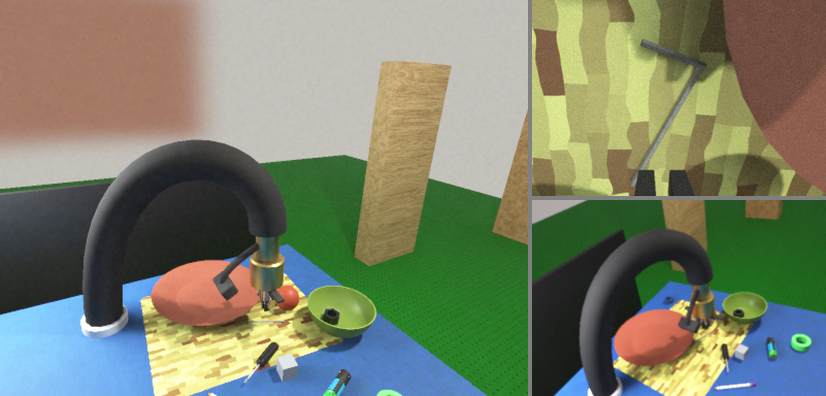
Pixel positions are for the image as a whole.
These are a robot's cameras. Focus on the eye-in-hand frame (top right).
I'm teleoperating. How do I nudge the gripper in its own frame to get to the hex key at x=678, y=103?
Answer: 0.4 inches to the right, then 0.3 inches up, then 1.5 inches forward
